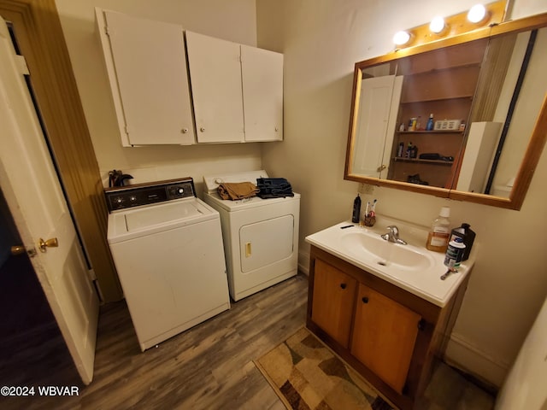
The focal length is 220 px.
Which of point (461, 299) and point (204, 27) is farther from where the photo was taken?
point (204, 27)

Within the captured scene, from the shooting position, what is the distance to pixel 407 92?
134 cm

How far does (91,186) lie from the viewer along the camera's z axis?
5.79ft

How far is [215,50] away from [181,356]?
2326mm

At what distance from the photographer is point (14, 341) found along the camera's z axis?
1.66 meters

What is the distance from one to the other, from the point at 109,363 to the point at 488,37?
2.90 m

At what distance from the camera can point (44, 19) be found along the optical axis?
1429mm

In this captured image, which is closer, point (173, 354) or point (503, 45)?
point (503, 45)

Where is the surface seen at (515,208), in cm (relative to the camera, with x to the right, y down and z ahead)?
(115, 2, 104)

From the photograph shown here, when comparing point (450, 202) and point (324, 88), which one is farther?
point (324, 88)

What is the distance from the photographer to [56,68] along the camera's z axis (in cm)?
152

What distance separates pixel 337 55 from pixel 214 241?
1.72 m

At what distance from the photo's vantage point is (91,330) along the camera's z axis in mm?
1596

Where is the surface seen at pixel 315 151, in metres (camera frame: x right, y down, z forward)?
(0.39, -0.50, 2.03)

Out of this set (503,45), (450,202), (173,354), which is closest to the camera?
(503,45)

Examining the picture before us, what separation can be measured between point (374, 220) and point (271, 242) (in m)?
0.92

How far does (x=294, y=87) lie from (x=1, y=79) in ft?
6.17

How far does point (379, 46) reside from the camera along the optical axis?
1450 millimetres

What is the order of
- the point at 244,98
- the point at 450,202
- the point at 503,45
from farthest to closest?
the point at 244,98 → the point at 450,202 → the point at 503,45

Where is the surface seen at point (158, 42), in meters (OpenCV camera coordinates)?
(-0.79, -1.12, 1.51)

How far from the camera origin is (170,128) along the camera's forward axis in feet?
5.54

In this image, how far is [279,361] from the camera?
4.94 ft

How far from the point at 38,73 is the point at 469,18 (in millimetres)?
2550
